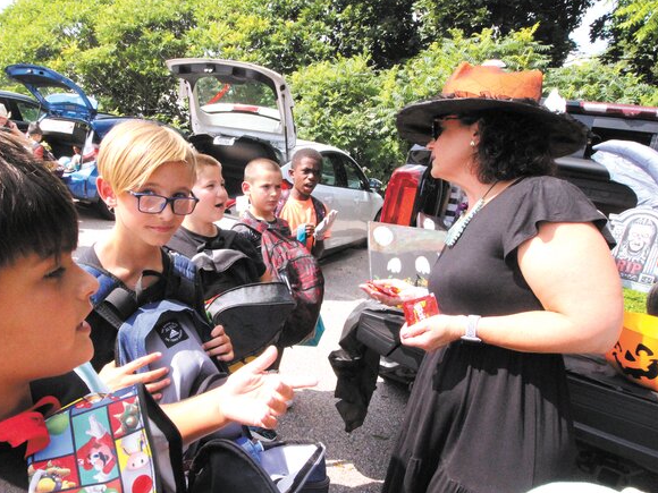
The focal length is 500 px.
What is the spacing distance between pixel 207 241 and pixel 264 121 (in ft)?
13.2

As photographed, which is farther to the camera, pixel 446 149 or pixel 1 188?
pixel 446 149

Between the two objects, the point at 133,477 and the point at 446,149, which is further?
the point at 446,149

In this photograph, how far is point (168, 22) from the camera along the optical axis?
14.5 meters

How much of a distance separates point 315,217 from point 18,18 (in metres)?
16.2

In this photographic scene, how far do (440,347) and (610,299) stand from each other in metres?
0.55

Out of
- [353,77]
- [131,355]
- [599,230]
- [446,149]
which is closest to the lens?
[131,355]

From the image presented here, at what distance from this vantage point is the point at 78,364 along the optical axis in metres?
0.82

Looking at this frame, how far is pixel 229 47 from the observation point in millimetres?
13926

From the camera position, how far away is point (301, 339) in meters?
3.05

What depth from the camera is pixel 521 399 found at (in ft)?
5.39

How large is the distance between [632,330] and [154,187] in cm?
202

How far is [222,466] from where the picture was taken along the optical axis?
955 mm

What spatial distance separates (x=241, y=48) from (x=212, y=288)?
526 inches

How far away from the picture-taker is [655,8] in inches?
272

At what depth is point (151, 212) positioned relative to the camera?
1.64m

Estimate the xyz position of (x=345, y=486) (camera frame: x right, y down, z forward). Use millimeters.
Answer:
(92, 1417, 2879)

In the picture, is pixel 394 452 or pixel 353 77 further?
pixel 353 77

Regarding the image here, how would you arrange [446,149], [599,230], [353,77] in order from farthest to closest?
[353,77] > [446,149] > [599,230]

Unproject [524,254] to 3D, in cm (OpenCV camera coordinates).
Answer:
(57, 3, 154)

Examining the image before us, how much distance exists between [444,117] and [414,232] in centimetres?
88

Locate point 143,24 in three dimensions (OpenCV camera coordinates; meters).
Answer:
(-5.33, -6.36, 13.99)

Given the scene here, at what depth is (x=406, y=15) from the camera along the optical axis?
15.6m
